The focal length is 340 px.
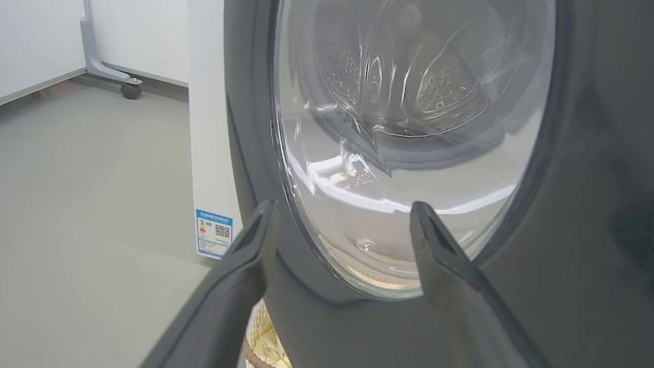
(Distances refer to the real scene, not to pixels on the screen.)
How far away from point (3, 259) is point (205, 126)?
1.487 ft

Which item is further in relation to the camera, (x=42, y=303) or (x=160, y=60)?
(x=160, y=60)

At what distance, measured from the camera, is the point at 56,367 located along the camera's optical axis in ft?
1.55

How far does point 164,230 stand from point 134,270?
0.334 ft

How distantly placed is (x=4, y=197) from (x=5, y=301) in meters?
0.28

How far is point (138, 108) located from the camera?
42.16 inches

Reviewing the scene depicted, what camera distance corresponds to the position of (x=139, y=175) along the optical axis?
0.82 meters

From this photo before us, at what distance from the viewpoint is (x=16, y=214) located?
666 mm

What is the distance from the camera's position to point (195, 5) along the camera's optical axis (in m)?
0.38

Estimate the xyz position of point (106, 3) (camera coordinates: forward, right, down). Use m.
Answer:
(0.976, -0.656, -0.536)

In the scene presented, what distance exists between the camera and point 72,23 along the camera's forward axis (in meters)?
0.96

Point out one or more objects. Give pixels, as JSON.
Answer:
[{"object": "glass", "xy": [342, 207]}]

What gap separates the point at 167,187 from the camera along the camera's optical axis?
31.61 inches

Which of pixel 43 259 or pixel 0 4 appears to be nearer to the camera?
pixel 43 259

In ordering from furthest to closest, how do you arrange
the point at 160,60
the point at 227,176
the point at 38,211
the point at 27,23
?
the point at 160,60 → the point at 27,23 → the point at 38,211 → the point at 227,176

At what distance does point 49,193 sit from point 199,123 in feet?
1.62

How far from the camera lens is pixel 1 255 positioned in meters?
0.59

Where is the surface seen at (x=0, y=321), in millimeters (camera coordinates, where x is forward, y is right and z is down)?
(505, -480, 203)
